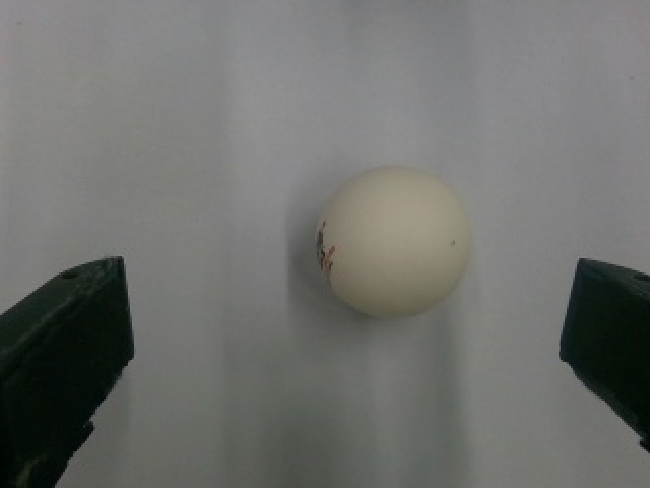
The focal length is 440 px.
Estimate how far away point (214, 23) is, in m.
0.154
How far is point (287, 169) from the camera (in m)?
0.146
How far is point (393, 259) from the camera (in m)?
0.104
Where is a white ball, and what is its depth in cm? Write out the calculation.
Pixel: (391, 234)
Edge pixels: (317, 241), (470, 241)
Apparent span = 470 − 317 = 153 px
Physical span ≈ 3.7 cm
Distance from the camera = focal length × physical span / apparent span = 440 × 3.7 / 153 = 10.6 cm
